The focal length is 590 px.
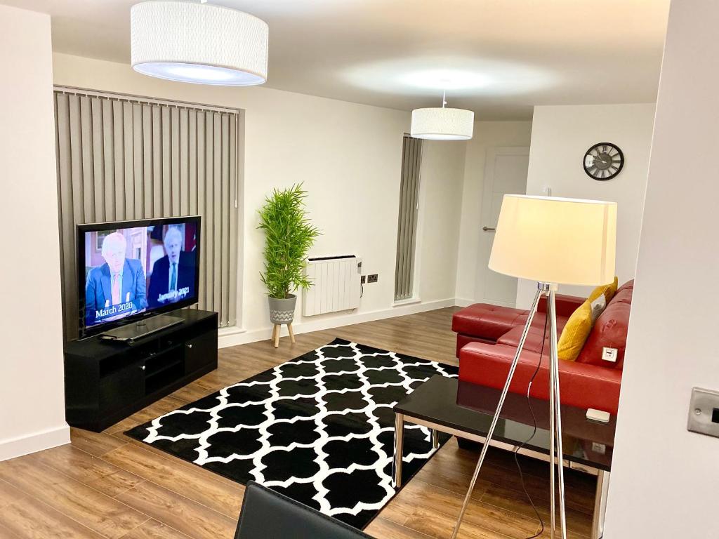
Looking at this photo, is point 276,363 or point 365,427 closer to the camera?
point 365,427

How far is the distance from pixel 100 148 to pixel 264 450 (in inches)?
103

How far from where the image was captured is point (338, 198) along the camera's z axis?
21.5 ft

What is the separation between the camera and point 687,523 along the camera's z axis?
4.48 ft

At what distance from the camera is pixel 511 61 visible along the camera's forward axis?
3.86 m

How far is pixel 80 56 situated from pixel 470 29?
9.52ft

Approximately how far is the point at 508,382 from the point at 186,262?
316 cm

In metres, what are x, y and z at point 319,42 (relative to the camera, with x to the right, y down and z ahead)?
(-0.24, -1.36, 3.56)

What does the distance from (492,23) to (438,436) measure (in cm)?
248

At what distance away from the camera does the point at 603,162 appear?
5746 millimetres

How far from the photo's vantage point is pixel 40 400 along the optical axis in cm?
348

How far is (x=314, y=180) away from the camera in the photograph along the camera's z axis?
20.6 feet

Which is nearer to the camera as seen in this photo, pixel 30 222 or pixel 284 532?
pixel 284 532

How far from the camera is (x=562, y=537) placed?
7.49 feet

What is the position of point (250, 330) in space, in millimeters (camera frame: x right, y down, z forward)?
(-1079, 607, 5875)

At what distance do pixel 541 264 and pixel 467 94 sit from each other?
358cm

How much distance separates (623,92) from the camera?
4.91m

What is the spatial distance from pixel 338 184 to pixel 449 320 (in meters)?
2.21

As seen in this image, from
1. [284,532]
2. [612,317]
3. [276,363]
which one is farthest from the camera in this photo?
[276,363]

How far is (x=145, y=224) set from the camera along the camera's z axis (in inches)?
170

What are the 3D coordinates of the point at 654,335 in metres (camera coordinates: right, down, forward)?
(0.67, 0.15, 1.35)

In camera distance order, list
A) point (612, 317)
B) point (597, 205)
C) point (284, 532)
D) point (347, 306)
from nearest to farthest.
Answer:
1. point (284, 532)
2. point (597, 205)
3. point (612, 317)
4. point (347, 306)

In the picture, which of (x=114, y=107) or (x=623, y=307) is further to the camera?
(x=114, y=107)
